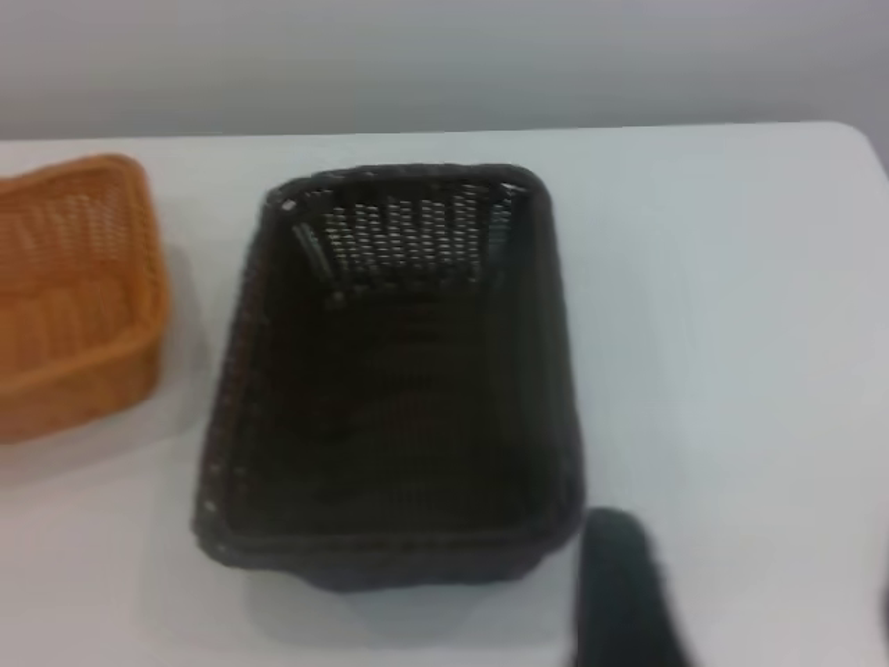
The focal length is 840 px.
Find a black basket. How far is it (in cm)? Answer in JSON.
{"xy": [393, 438], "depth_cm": 52.5}
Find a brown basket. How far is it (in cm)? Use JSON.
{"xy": [85, 299], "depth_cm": 60.4}
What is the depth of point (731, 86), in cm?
74.9
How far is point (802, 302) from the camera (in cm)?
59.2
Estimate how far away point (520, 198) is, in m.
0.557
